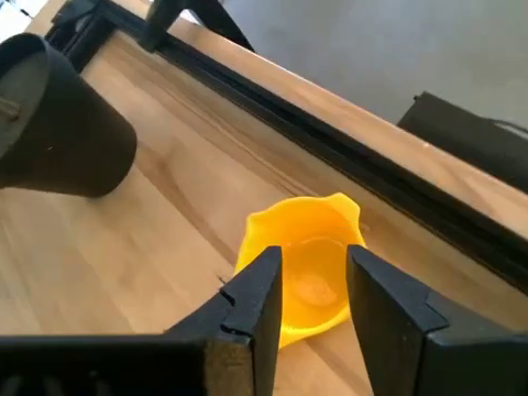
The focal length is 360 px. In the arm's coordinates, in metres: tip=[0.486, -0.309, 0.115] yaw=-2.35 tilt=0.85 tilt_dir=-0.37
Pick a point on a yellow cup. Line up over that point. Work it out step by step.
Yellow cup: at (307, 224)
Where the gripper would land: (385, 301)
Error right in the image ~ -0.035 m
Error up in the image ~ 0.043 m
Image right, in the arm's axes = (cos(yaw), sin(yaw)) = (cos(-2.35), sin(-2.35)) = (-0.703, -0.711)
Image up, in the arm's axes = (-sin(yaw), cos(yaw)) = (0.711, -0.703)
Move = error right * image right + error up * image up = -0.035 * (-0.703, -0.711) + 0.043 * (0.711, -0.703) = (0.055, -0.005) m
New position = tip + move = (0.486, -0.309) + (0.055, -0.005) = (0.541, -0.314) m
Length of the move = sqrt(0.055**2 + (-0.005)**2) = 0.055 m
Lined up already (within 0.02 m)? 0.055 >= 0.02, so no
